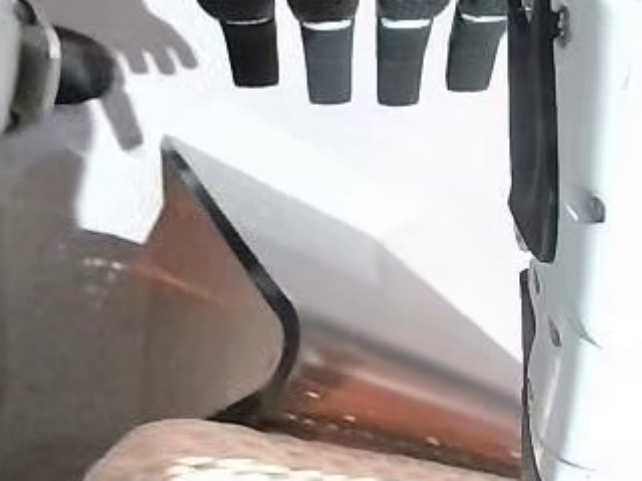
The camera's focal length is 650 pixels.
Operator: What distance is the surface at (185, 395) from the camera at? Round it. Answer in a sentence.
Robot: The distance from the camera to the surface at (185, 395) is 27 inches.
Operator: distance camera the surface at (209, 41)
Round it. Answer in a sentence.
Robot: Looking through the camera, the surface at (209, 41) is about 25 inches away.
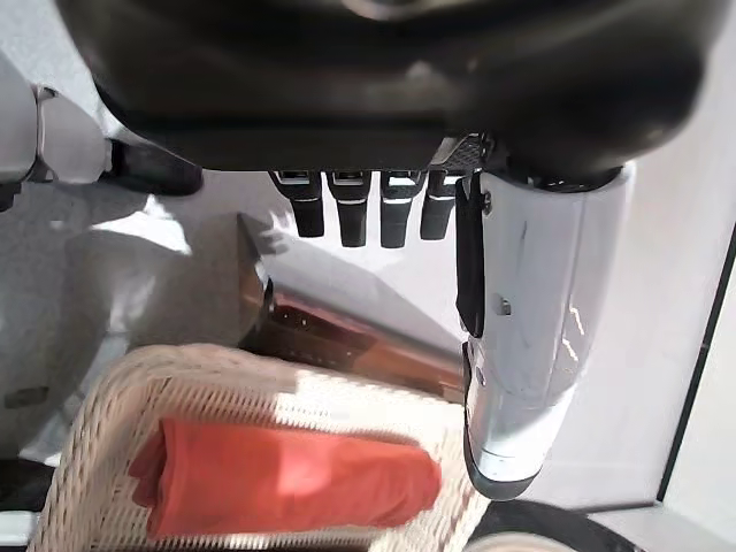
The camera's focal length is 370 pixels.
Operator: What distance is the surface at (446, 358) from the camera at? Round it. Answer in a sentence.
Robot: The distance from the camera to the surface at (446, 358) is 16 inches.
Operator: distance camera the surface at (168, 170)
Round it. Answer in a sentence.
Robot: Looking through the camera, the surface at (168, 170) is about 22 inches away.
